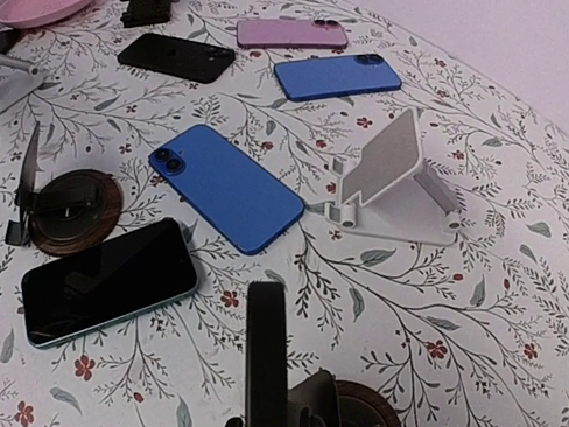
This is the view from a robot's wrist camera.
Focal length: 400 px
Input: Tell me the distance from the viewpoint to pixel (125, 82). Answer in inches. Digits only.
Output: 17.1
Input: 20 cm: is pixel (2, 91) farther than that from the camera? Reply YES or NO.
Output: YES
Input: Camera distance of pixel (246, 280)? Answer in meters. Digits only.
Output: 0.301
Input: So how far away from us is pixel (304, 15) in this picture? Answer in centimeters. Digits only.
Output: 54.7
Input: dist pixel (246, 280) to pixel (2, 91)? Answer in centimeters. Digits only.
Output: 42.2
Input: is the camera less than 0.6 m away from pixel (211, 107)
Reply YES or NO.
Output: YES
